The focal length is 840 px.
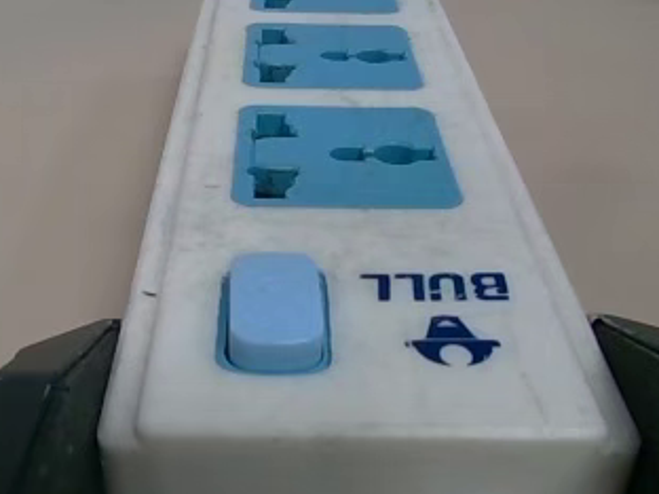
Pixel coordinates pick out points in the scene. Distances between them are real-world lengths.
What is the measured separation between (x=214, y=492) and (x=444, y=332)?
0.031 m

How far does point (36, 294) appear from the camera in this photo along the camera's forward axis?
0.158 m

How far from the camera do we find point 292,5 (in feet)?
0.609

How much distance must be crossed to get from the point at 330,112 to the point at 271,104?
11 millimetres

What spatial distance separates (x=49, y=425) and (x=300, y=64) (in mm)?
102

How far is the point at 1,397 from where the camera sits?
0.240 ft

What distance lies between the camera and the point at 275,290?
0.095m

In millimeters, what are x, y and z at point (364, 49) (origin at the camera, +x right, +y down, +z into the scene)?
(6, -38, 165)

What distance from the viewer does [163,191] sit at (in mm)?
121

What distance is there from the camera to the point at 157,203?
0.386 ft

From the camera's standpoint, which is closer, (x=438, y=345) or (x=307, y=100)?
(x=438, y=345)

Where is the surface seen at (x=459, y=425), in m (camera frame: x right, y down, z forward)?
(0.013, 0.018, 0.084)

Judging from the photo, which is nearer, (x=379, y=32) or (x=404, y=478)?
(x=404, y=478)

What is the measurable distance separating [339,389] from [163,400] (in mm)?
18

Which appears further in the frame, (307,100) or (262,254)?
(307,100)

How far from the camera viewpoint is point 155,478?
0.084 meters

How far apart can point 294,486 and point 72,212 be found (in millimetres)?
114

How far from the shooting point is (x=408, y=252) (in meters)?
0.109

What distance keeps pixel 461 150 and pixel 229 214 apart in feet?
0.135

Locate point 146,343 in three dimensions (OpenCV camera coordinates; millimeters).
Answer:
(-21, 11, 93)

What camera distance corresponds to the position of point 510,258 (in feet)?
0.358
